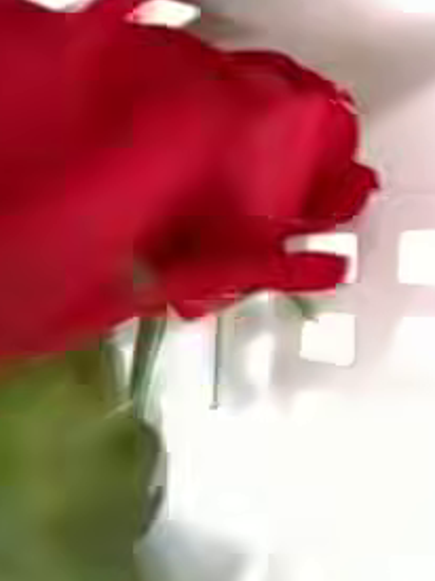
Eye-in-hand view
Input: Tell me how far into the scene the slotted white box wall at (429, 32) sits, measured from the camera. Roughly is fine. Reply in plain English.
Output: The distance between the lens and the slotted white box wall at (429, 32) is 8 inches.
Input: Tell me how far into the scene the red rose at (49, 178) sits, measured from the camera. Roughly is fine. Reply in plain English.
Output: The distance between the lens and the red rose at (49, 178) is 6 inches.
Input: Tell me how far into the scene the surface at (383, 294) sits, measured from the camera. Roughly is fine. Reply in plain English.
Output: The distance between the lens and the surface at (383, 294) is 10 inches.
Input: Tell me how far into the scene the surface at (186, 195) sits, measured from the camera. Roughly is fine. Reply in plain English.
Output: The distance between the lens and the surface at (186, 195) is 7 inches.
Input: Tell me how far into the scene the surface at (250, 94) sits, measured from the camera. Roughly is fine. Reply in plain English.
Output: The distance between the lens and the surface at (250, 94) is 7 inches.
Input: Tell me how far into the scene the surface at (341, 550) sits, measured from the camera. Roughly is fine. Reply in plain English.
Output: The distance between the lens and the surface at (341, 550) is 10 inches.
